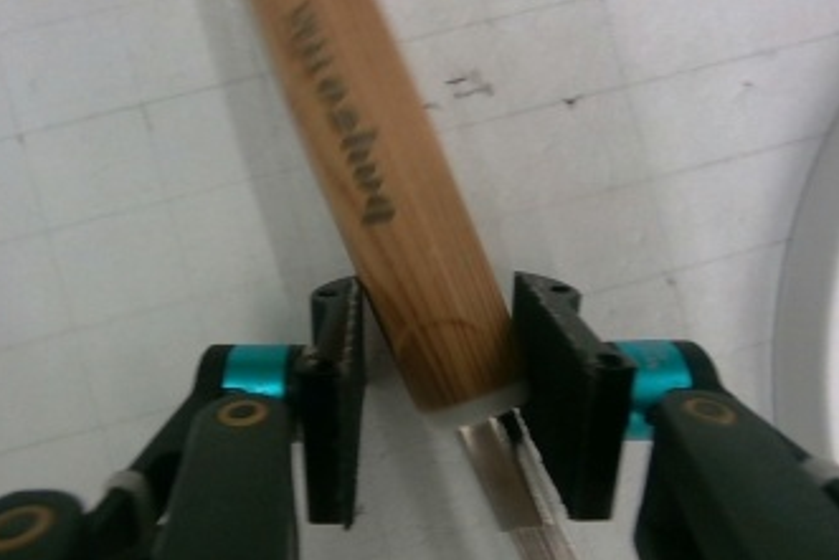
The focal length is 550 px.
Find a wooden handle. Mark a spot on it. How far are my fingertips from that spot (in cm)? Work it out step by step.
Where the fingertips would meet: pixel (425, 343), depth ≈ 11.2 cm
Wooden handle: pixel (384, 178), depth ≈ 8.0 cm
Forward = object depth - fingertip depth = 8.0 - 11.2 = -3.2 cm
Right of the fingertips ≈ -0.9 cm
Down from the fingertips ≈ -2.6 cm
Straight-line distance = √(forward² + right² + down²) = √((-3.2)² + (-0.9)² + (-2.6)²) = 4.2 cm
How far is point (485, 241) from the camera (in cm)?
10.6
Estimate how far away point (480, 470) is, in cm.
8.8
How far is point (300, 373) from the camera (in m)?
0.067
